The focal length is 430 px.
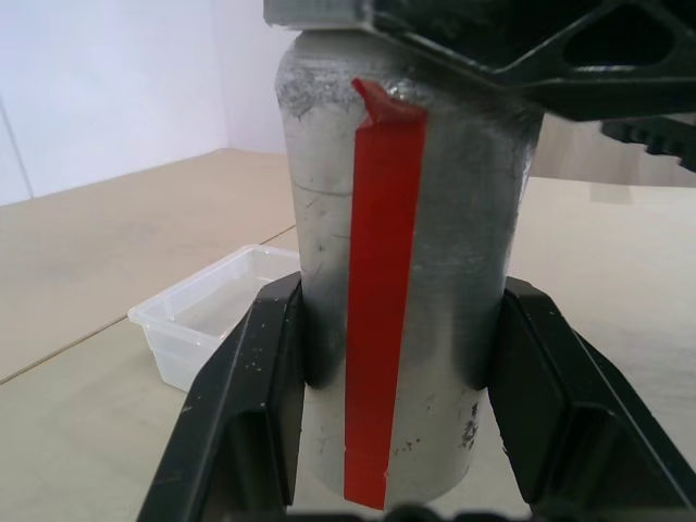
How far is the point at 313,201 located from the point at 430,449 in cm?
5.5

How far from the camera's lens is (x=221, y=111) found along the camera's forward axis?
87.2cm

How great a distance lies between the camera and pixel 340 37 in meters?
0.060

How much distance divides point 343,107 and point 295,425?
54 mm

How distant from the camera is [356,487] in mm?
91

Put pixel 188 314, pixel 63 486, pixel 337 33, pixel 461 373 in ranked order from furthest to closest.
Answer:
1. pixel 188 314
2. pixel 63 486
3. pixel 461 373
4. pixel 337 33

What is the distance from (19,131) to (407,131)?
718mm

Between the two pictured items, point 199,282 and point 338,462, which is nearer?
point 338,462

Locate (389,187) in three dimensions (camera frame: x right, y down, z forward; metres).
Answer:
(0.006, -0.011, 0.064)

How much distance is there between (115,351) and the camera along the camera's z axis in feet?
0.879

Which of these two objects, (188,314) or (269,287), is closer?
(269,287)

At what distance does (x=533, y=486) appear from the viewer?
6.9 cm

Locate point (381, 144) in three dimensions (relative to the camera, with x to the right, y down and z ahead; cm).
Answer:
(0.4, -1.7, 6.2)

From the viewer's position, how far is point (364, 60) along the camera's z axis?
0.059 meters

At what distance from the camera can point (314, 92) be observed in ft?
0.205

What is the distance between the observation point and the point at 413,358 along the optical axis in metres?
0.076

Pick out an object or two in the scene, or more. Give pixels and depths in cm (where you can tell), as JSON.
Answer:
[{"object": "jar", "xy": [404, 294], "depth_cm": 7.0}, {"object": "box", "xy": [212, 317]}]
